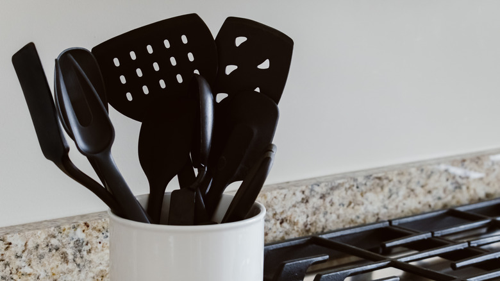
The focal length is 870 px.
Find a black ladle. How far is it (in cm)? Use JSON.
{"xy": [92, 129], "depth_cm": 86.6}
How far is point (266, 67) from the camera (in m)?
1.014
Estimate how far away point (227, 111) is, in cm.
98.8
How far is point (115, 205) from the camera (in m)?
0.903
